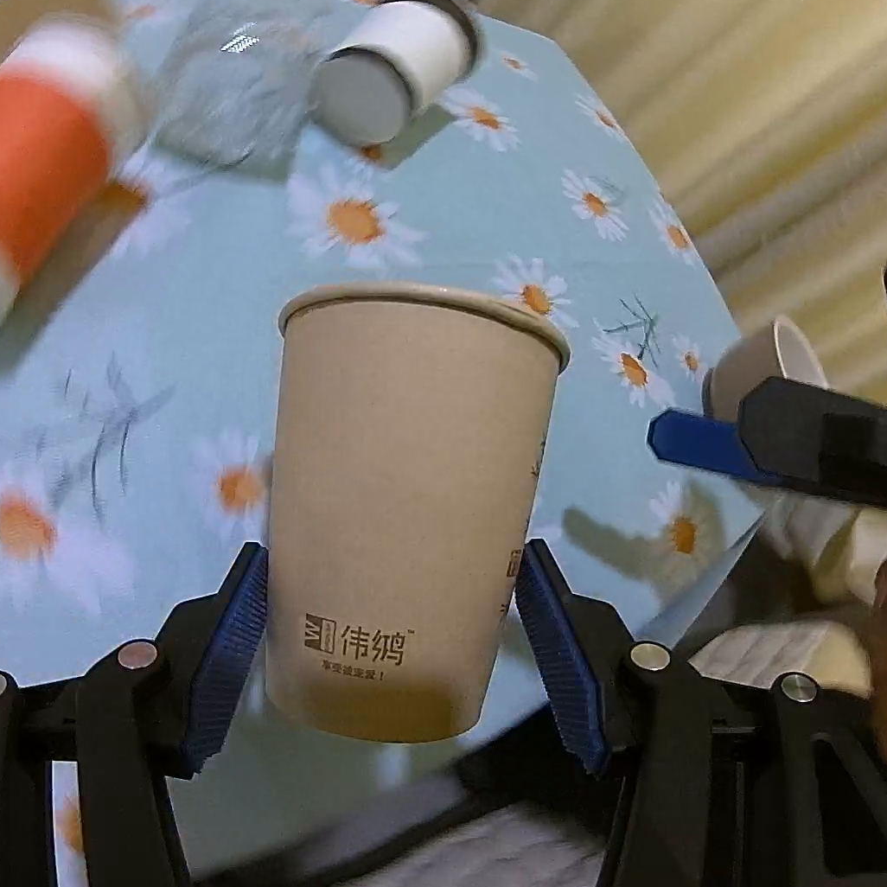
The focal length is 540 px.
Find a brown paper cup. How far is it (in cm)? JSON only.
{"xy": [409, 508], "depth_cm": 9.5}
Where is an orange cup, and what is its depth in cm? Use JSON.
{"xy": [20, 175], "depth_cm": 11.7}
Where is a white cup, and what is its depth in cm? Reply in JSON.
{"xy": [396, 67], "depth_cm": 21.3}
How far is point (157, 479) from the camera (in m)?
0.162
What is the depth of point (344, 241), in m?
0.229
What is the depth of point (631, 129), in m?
0.866
